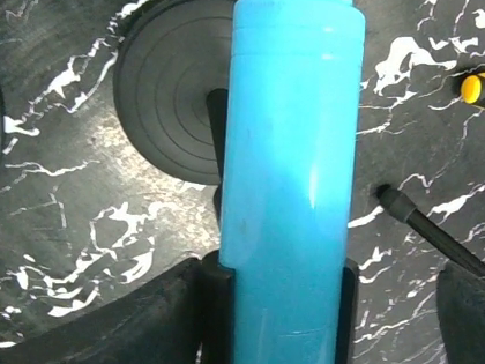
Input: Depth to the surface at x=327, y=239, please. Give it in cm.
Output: The camera is 11.5cm from the surface at x=327, y=239.
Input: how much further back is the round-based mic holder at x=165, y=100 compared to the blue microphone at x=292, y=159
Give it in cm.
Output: I'd say 19.2cm.
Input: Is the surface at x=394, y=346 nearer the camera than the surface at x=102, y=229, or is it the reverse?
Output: The surface at x=102, y=229 is in front.
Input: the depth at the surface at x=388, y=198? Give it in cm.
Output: Maybe 34.2cm.
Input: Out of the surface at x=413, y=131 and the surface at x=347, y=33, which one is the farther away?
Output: It's the surface at x=413, y=131.
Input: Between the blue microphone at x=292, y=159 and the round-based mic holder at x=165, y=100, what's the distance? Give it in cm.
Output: I'd say 20.4cm.
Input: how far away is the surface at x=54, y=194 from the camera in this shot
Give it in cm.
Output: Depth: 31.9cm.
